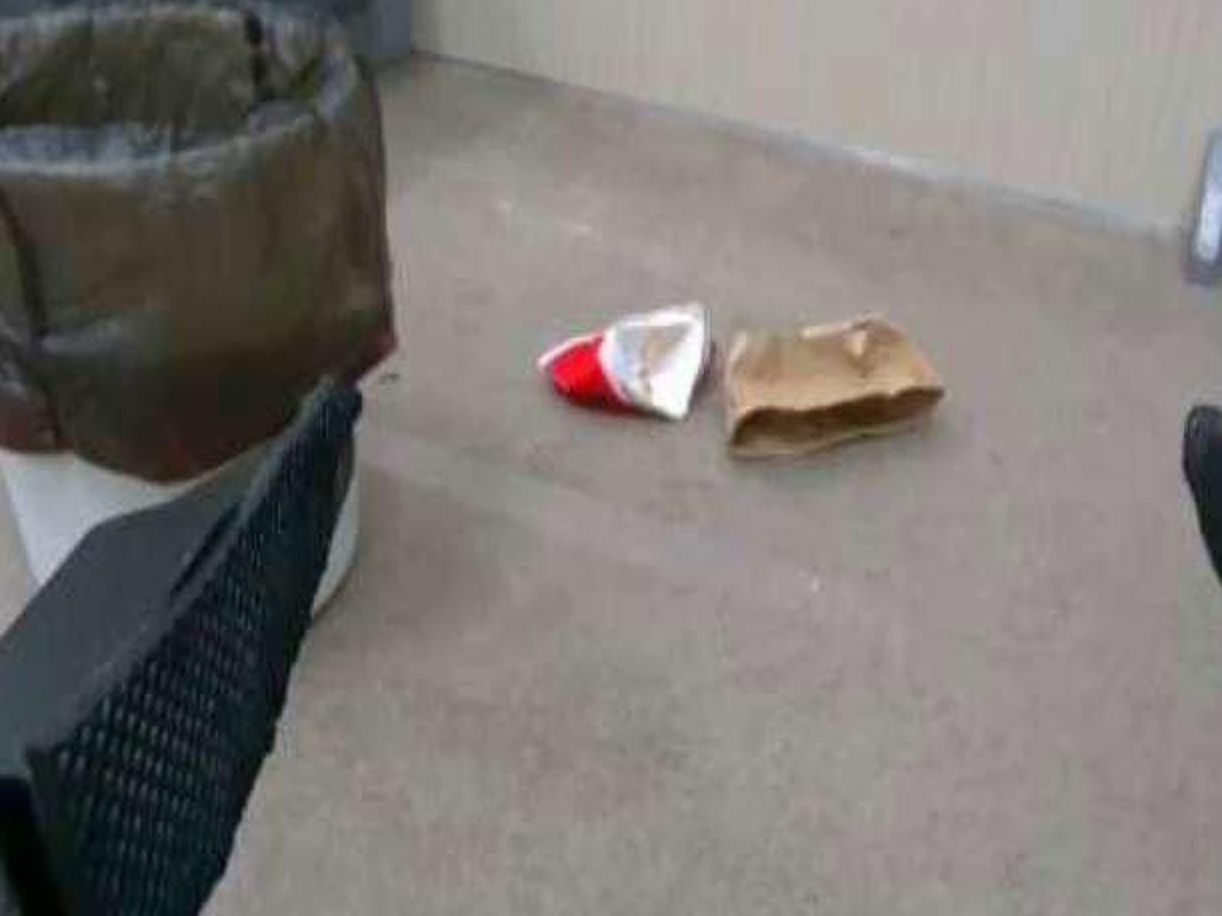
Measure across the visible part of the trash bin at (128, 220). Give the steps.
Real span ≈ 28.2 cm
Endpoints: (108, 7), (154, 479)
Span in pixels = √((154 - 108)² + (479 - 7)²) = 474 px
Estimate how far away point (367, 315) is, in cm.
59.9
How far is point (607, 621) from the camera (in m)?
0.689
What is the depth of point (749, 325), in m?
1.042
